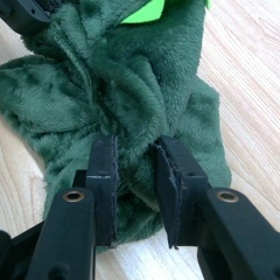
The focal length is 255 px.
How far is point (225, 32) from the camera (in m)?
0.256
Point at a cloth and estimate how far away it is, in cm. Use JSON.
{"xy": [118, 88], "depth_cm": 11.4}
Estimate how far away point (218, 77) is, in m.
0.226
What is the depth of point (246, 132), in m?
0.201
